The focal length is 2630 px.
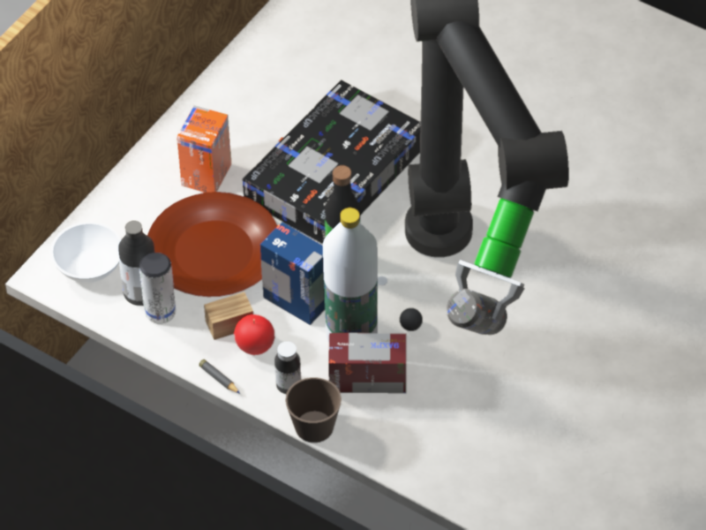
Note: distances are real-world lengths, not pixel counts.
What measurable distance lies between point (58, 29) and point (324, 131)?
50.3 cm

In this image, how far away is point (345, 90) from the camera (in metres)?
4.704

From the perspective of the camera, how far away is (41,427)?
4009 mm

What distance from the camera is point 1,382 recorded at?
3.979 meters

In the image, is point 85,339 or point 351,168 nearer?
point 351,168

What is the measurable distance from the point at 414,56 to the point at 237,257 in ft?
1.872

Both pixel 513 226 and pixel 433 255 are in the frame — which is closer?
pixel 513 226

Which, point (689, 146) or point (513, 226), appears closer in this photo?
point (513, 226)

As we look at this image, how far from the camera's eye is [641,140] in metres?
4.701

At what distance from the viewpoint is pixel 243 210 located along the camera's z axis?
180.66 inches

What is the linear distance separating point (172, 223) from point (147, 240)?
193mm

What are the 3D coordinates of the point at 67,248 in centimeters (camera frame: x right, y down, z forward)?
(-49.3, -2.8, 453.6)

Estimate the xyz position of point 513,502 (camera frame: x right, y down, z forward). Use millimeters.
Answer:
(257, 381, 4218)

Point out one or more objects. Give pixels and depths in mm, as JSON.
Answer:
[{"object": "bottle", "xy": [350, 277], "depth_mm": 4247}, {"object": "bowl", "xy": [86, 252], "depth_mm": 4546}]

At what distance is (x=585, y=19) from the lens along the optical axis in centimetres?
489.0

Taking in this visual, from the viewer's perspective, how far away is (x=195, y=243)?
4.557m

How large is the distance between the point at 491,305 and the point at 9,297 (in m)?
1.206

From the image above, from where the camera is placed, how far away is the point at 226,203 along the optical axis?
181.00 inches
